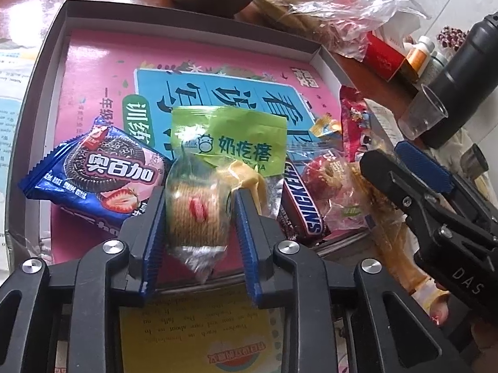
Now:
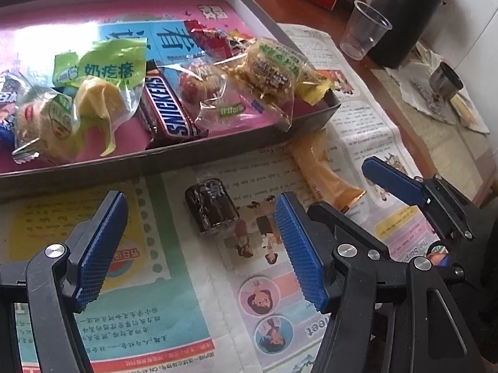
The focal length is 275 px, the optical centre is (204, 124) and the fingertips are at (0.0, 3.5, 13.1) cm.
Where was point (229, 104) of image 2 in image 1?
[353, 204]
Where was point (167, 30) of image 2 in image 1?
[271, 95]
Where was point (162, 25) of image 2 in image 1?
[265, 87]
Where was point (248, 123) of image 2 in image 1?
[365, 224]
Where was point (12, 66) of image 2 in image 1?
[100, 107]
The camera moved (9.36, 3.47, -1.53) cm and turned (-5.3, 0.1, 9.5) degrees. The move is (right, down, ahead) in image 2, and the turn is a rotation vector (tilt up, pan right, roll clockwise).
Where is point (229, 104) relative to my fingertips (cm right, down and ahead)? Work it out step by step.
Match in image 1: (353, 204)
Lens distortion: too large to triangulate
Depth by eye ≈ 18.4 cm
Right of the camera = (x - centre x) · depth / focal length = (229 - 204) · 18.4 / 275 = 1.7 cm
Down from the camera = (y - centre y) · depth / focal length = (104 - 124) · 18.4 / 275 = -1.3 cm
Offset = (right, down, depth) - fingertips = (1.7, -1.3, 18.4) - (0.0, 3.5, 13.1) = (1.7, -4.8, 5.3) cm
If I closed now, would that point be between the fingertips? no
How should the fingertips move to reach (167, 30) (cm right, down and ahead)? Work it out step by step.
Match in image 1: (271, 95)
Lens distortion: small
With the camera's turn undone = (271, 95) rotated by (5.3, -0.1, -9.5) degrees = (264, 58)
Parallax in x = 264 - 167 = 97 px
Pixels from centre = 264 - 204 = 60 px
Depth = (focal length · move right - pixels from centre · move ahead) / parallax = (275 · 9.36 - 60 · (-1.53)) / 97 = (2574 - (-91.8)) / 97 = 2665.8 / 97 = 27.5 cm
Right of the camera ≈ -3.8 cm
Down from the camera ≈ -9.8 cm
Offset = (right, down, depth) - fingertips = (-3.8, -9.8, 27.5) - (0.0, 3.5, 13.1) = (-3.8, -13.3, 14.4) cm
If I closed now, would that point be between the fingertips? no
